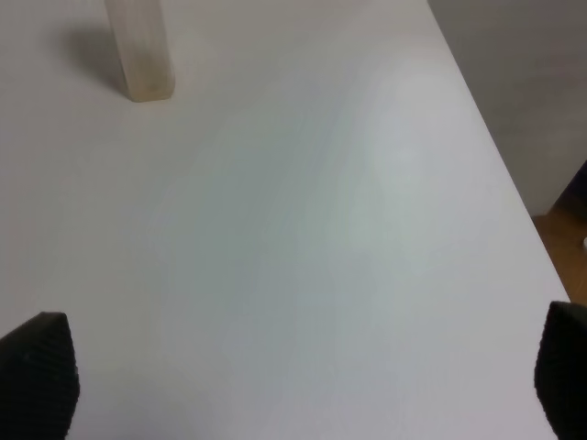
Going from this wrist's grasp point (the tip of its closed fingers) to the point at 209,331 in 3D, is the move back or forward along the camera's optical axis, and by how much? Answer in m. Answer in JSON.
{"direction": "forward", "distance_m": 0.235}

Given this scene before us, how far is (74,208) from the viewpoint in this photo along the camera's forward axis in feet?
1.350

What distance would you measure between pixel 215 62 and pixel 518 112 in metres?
0.740

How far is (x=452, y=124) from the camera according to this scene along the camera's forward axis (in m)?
0.507

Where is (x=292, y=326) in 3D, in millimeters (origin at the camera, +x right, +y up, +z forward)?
(-2, -69, 361)

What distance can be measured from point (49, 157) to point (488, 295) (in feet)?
1.135

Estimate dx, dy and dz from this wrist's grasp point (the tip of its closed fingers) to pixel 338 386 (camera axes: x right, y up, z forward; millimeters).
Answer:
(24, -69, 216)

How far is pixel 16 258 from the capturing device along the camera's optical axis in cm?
37.9

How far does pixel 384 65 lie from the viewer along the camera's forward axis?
55.7 cm

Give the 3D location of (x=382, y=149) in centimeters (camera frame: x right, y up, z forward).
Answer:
(7.4, 6.1, 47.8)

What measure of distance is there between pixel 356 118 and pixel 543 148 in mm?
822

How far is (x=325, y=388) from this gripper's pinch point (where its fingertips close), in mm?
226

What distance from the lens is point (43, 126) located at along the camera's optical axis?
0.464 meters

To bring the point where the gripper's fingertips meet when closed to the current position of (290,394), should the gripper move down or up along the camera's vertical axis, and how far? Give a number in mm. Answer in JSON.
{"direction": "down", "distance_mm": 73}

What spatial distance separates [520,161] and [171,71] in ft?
3.024

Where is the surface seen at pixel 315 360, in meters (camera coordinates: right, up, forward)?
(0.012, -0.087, 0.347)

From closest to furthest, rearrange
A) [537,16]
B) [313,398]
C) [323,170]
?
[313,398] < [323,170] < [537,16]

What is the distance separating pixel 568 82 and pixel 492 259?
77.1cm

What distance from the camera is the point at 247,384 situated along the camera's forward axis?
333 millimetres

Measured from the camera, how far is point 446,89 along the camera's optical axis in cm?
54.0

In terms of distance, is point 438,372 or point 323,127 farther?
point 323,127

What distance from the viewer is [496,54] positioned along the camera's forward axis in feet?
3.138

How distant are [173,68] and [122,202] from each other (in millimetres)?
146

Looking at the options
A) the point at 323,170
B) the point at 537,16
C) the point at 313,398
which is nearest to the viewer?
the point at 313,398

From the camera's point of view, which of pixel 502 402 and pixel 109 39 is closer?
pixel 502 402

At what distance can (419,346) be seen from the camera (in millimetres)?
358

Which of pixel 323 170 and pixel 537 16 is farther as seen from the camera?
pixel 537 16
